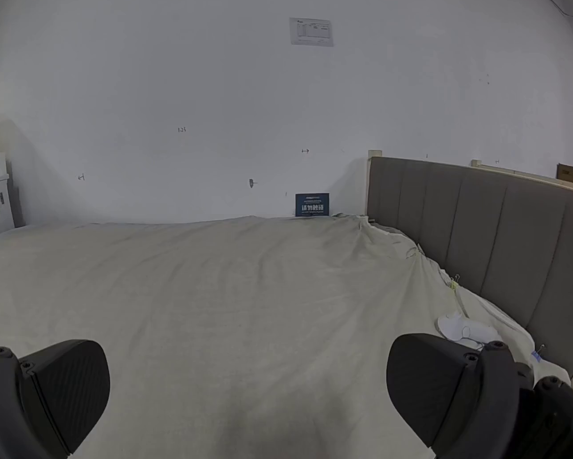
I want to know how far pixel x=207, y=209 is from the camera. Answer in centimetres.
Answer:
Roughly 123.2 cm.
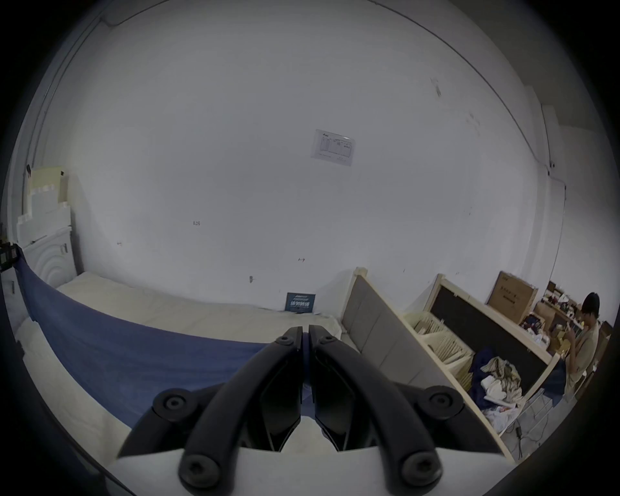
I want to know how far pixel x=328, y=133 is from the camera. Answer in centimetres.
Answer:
Roughly 84.9 cm.
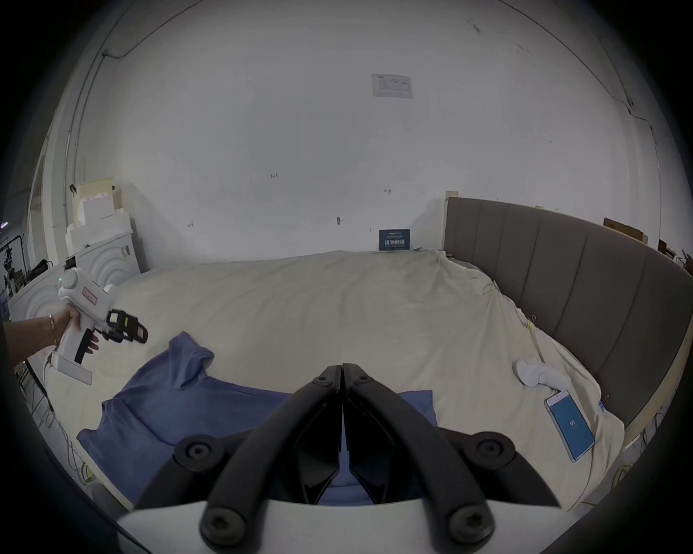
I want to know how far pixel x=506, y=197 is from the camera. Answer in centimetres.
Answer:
Roughly 100.2 cm.
